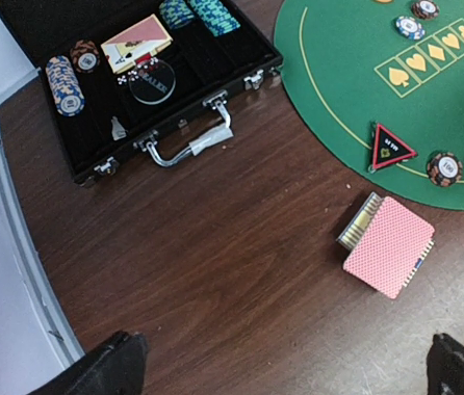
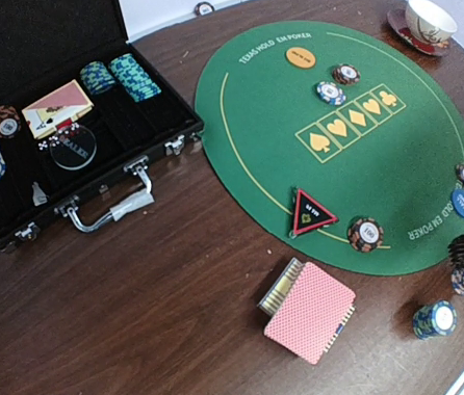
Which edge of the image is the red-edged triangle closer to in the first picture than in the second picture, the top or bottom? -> Top
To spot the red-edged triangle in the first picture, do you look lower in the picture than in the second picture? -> No
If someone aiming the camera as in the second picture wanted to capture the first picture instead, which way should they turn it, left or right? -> Left
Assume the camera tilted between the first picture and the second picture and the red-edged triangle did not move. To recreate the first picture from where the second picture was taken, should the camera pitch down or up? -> Down
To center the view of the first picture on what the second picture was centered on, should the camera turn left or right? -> Right
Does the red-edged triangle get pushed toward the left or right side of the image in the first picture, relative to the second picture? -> Right
